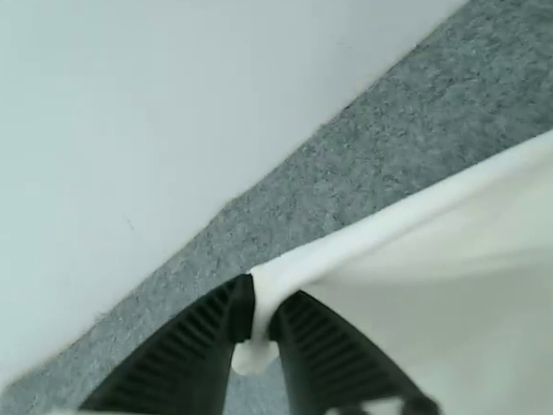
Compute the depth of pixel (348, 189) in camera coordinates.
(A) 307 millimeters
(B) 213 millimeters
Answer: A
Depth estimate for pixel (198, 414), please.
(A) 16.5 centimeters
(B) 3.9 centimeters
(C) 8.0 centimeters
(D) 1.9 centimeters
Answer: C
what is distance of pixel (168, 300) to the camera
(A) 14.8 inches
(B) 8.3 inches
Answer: A
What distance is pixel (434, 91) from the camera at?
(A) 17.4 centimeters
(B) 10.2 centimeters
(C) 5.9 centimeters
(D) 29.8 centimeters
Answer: D
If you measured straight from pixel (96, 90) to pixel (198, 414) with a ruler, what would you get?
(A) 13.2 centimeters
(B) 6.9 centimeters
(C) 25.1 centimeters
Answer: C
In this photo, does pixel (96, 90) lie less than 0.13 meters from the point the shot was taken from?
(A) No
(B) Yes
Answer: A
